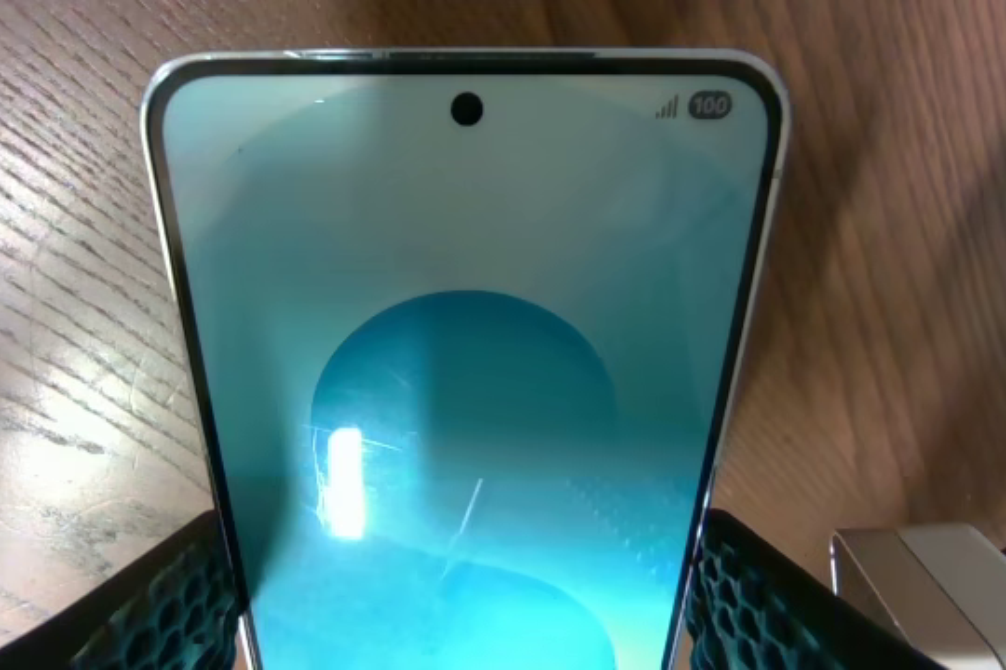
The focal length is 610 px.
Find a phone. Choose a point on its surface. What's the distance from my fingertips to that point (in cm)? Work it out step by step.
Where the fingertips would meet: at (445, 549), depth ≈ 9.5 cm
Phone: at (466, 222), depth ≈ 6.8 cm
Forward = object depth - fingertip depth = 6.8 - 9.5 = -2.7 cm
Right of the fingertips ≈ 0.3 cm
Down from the fingertips ≈ -4.6 cm
Distance = √(forward² + right² + down²) = √((-2.7)² + 0.3² + (-4.6)²) = 5.3 cm
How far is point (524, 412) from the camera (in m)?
0.078
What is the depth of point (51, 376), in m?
0.175
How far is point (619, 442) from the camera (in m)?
0.081
